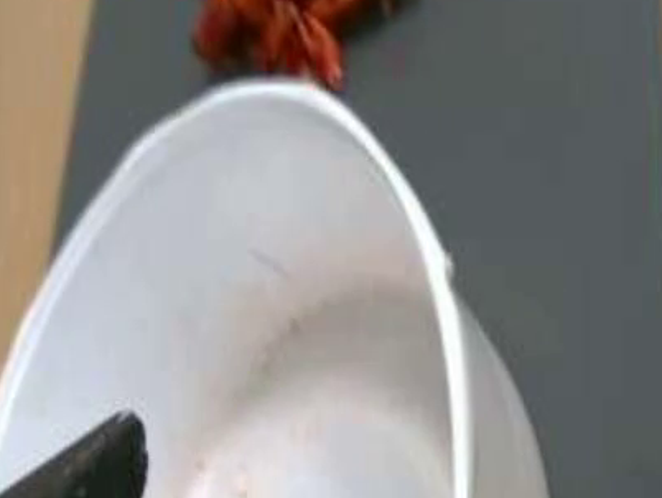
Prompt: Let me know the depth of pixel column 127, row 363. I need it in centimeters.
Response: 35.9 cm from the camera.

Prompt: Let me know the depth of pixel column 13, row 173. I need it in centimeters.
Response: 60.0 cm from the camera.

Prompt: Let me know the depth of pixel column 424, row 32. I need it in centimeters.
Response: 37.5 cm from the camera.

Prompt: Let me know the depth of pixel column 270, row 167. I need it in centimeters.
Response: 33.3 cm from the camera.

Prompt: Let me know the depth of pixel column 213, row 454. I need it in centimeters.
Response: 38.3 cm from the camera.

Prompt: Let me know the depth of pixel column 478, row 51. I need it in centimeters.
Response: 35.1 cm from the camera.

